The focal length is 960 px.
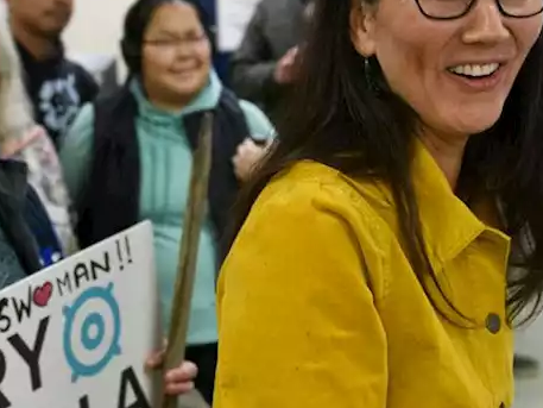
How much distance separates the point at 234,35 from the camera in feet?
17.2

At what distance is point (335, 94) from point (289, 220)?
184mm

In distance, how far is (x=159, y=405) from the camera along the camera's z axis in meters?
1.55

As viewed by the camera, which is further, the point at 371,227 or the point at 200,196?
the point at 200,196

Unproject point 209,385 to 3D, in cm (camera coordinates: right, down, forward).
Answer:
(-15, 45, 238)

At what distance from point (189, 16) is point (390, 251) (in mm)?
1561

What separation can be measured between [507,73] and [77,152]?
161 cm

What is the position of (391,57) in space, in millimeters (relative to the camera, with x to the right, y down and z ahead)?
(116, -142, 926)

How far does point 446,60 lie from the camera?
35.6 inches

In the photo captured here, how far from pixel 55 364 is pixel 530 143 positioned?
2.27 feet

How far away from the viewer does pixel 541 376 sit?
3.76 m

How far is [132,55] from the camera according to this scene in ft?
7.73

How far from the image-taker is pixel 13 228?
139cm

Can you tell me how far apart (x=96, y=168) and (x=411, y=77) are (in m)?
1.48

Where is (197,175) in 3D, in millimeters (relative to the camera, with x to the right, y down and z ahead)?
(-123, -48, 1589)

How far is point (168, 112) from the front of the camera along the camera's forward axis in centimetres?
233

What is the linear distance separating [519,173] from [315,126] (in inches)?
10.7

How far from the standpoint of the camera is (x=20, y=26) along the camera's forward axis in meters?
2.82

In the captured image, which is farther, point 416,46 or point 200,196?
point 200,196

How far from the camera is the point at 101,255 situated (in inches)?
54.9
